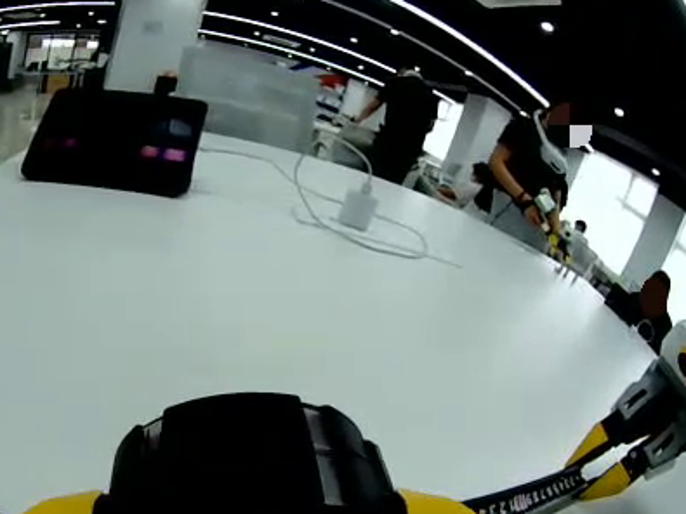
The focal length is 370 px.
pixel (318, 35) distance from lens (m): 5.7
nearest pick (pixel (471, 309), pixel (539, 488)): pixel (539, 488)
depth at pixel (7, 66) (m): 3.2
